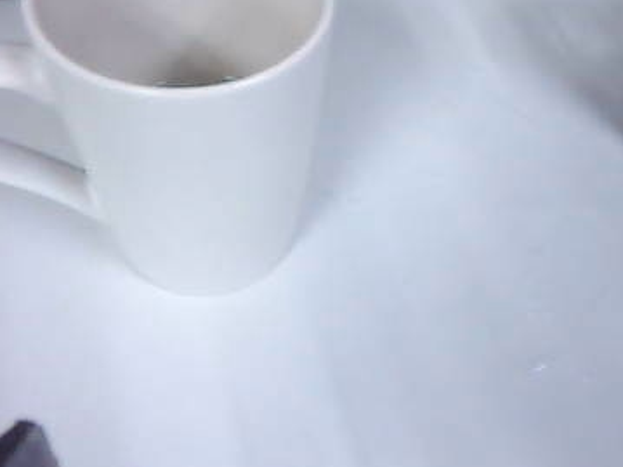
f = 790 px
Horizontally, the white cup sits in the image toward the left.
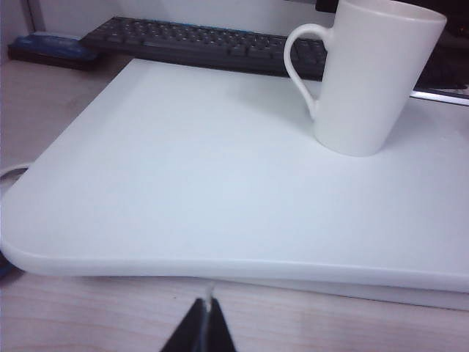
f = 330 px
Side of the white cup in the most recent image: right.
